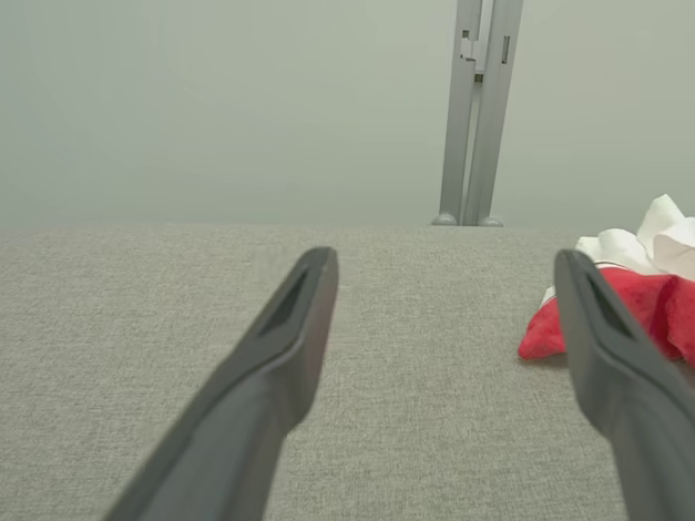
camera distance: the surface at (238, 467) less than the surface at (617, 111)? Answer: Yes.
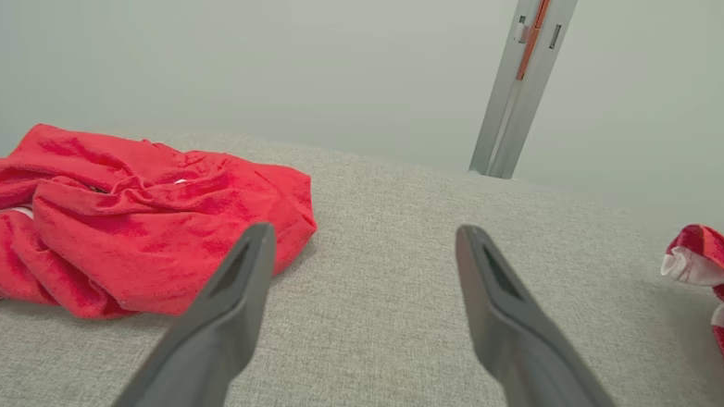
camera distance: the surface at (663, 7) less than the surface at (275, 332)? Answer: No.
